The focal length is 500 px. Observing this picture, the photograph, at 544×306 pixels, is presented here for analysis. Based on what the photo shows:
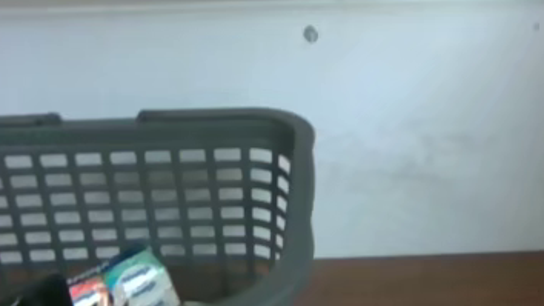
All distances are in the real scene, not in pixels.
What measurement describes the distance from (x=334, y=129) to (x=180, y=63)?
21.1cm

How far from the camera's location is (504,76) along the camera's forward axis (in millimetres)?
596

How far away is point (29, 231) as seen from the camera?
597 mm

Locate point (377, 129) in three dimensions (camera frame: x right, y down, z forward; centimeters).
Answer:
(14.0, -3.0, 64.4)

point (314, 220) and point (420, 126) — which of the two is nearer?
point (420, 126)

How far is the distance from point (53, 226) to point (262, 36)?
31.8cm

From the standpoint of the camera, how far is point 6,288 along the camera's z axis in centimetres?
62.0

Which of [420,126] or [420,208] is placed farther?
[420,208]

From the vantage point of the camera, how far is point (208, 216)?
0.569 meters

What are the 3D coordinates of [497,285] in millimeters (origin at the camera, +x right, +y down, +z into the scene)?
(302, 177, 645)

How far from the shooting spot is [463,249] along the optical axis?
2.342 ft

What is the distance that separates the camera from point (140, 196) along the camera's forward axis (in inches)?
22.33

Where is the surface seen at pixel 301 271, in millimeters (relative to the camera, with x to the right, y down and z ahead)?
(19, 68, 296)

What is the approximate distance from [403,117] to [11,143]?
0.446 metres

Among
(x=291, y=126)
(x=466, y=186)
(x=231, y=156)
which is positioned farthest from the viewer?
(x=466, y=186)

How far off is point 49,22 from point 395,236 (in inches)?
20.86

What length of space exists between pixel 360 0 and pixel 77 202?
39.1 cm

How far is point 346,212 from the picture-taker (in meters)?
0.702

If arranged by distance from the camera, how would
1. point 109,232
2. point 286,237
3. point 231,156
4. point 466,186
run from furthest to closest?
point 466,186 → point 109,232 → point 231,156 → point 286,237

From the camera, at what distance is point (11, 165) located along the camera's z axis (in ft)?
1.869

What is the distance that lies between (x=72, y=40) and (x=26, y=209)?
205mm

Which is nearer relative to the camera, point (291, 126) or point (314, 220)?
point (291, 126)

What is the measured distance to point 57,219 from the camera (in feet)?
1.942
